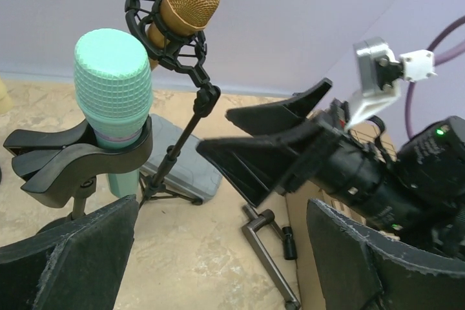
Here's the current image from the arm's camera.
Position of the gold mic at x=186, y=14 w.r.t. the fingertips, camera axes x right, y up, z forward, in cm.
(-3.9, 15.6, 10.6)

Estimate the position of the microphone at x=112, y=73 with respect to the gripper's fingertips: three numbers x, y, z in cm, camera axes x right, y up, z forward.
(-5.5, 6.6, -1.0)

